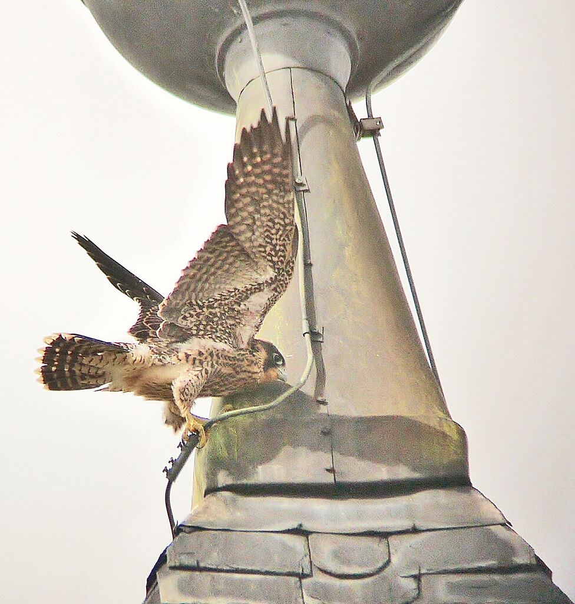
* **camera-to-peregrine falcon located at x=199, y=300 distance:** 1.8 m
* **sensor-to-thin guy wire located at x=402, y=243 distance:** 2.2 m
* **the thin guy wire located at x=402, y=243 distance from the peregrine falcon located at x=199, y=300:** 0.5 m
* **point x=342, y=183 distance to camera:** 2.1 m
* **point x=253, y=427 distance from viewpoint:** 1.8 m
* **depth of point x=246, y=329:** 1.8 m
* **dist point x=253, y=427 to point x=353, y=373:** 0.2 m
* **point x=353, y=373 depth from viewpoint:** 1.9 m
